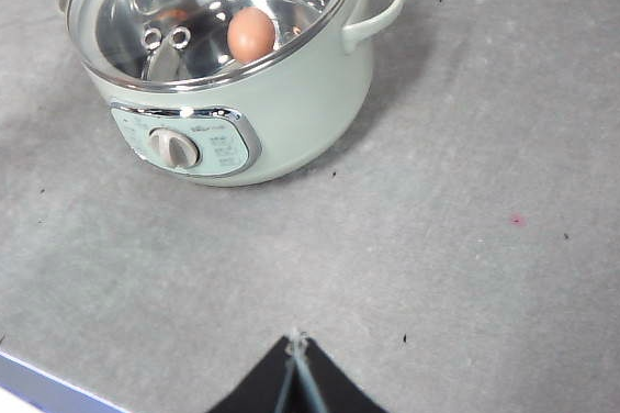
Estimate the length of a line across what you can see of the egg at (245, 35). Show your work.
True span ≈ 4.2 cm
Edges: (229, 44), (272, 23)
Span in pixels = √((272 − 229)² + (44 − 23)²) = 48 px
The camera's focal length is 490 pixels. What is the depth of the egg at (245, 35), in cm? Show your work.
Distance from the camera = focal length × true span / span in pixels = 490 × 4.2 / 48 = 42.9 cm
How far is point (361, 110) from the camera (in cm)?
47.4
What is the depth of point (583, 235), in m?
0.378
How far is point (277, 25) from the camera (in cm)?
48.2
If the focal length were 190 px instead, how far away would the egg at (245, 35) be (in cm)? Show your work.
Distance from the camera = focal length × true span / span in pixels = 190 × 4.2 / 48 = 16.6 cm
